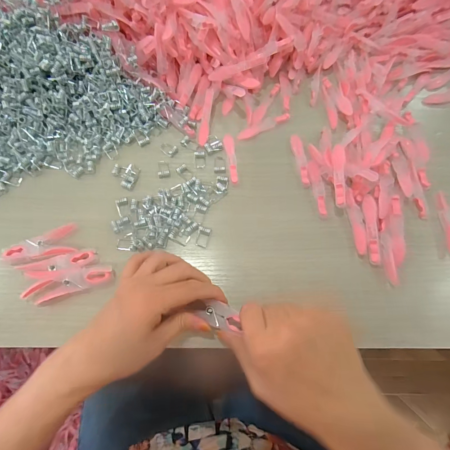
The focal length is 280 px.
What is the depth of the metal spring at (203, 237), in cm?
31.7
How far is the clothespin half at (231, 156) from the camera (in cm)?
35.7
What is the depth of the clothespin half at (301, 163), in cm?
35.4
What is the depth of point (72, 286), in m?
0.284
